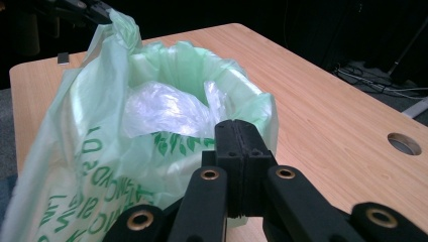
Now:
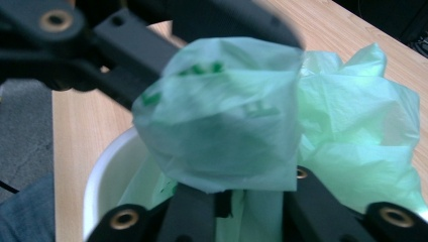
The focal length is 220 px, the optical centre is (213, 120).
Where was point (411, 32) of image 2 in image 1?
[327, 63]
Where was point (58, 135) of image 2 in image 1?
[20, 130]
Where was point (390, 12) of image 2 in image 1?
[309, 48]
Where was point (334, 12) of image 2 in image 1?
[255, 38]
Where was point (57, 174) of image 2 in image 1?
[20, 159]
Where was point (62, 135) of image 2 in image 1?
[24, 129]
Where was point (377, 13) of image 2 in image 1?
[300, 49]
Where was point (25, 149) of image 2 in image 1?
out of view
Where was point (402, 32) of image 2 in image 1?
[320, 63]
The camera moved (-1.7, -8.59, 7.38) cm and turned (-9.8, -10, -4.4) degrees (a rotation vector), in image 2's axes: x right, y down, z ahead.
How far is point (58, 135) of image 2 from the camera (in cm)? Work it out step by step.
Same point in image 1: (20, 130)
Lens distortion: small
Without the rotation = (20, 130) rotated by (9.8, 10, 4.4) degrees = (79, 81)
Disparity in y = 81 - 135 = -54 px
Pixels from centre = 81 - 120 = -39 px
Depth = (focal length · move down - pixels from centre · move ahead) / disparity = (220 · (-8.59) - (-39) · 7.38) / (-54) = (-1889.8 - (-287.82)) / (-54) = -1601.98 / (-54) = 29.7 cm
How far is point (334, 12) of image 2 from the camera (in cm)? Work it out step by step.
Same point in image 1: (255, 38)
Lens distortion: small
Without the rotation = (255, 38) rotated by (9.8, 10, 4.4) degrees = (311, -9)
Disparity in x = 311 - 334 = -23 px
Pixels from centre = 311 - 213 = 98 px
Depth = (focal length · move right - pixels from centre · move ahead) / disparity = (220 · (-1.7) - 98 · 7.38) / (-23) = (-374 - 723.24) / (-23) = -1097.24 / (-23) = 47.7 cm
